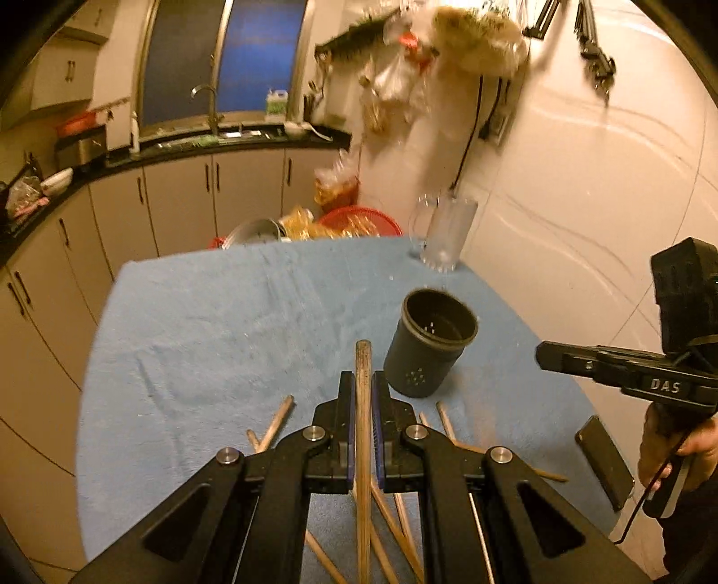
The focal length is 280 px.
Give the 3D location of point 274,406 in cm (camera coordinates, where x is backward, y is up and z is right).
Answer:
(-26.5, -10.1, -8.7)

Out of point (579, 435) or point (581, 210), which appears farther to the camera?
point (581, 210)

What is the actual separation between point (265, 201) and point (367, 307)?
46.25 inches

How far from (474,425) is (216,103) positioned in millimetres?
2054

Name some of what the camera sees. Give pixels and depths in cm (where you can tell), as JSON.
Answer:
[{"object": "utensil holder", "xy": [428, 348], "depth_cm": 25.0}, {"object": "bench", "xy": [215, 315], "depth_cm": 34.2}, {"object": "basket", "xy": [359, 220], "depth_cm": 96.4}, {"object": "chopsticks", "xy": [362, 404]}, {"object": "pitcher", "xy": [444, 238], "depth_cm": 49.3}]

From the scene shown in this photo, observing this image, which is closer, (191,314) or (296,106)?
(191,314)

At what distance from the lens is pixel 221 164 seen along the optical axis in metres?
1.073

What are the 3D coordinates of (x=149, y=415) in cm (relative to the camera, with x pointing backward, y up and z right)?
(-21.4, -11.3, -22.2)

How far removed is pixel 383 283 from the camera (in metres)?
0.464

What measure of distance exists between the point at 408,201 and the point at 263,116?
4.291 feet

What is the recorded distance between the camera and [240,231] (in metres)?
0.811

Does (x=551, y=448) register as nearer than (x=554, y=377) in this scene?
Yes

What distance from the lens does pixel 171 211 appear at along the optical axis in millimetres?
1107

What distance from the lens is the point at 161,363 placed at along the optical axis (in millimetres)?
264

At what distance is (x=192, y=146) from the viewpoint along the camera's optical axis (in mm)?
965

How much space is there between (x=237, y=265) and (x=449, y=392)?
37.9 cm

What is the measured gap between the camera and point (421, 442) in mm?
77

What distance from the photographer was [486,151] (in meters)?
0.572
